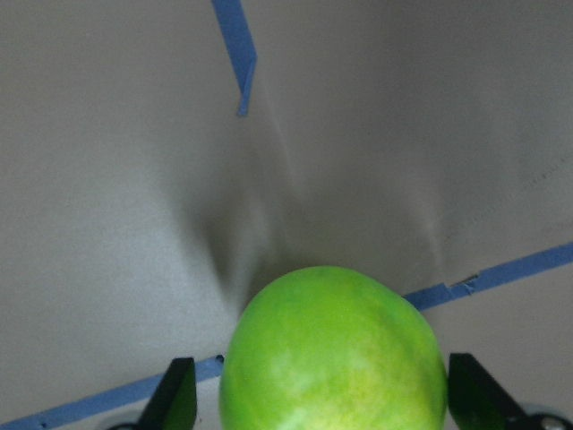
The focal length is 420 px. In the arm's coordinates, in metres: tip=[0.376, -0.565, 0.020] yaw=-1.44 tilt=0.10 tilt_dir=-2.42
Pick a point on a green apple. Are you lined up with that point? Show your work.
Green apple: pixel (331, 353)
Spot straight below the gripper: (311, 334)
Offset right in the picture ≈ -0.001 m
Offset up in the picture ≈ 0.024 m, after correcting for the viewing angle (in raw pixels, the point is below the landing spot)
Picture right, in the arm's axes = (cos(yaw), sin(yaw)) = (cos(-1.44), sin(-1.44)) = (0.130, -0.991)
Picture up, in the arm's axes = (-sin(yaw), cos(yaw)) = (0.991, 0.130)
Move = offset right × picture right + offset up × picture up = -0.001 × (0.130, -0.991) + 0.024 × (0.991, 0.130) = (0.024, 0.004) m
Goal = tip + move = (0.376, -0.565) + (0.024, 0.004) = (0.400, -0.561) m
Distance to move = √(0.024² + 0.004²) = 0.024 m
Lined up (within 0.02 m)? 0.024 ≥ 0.02, so no
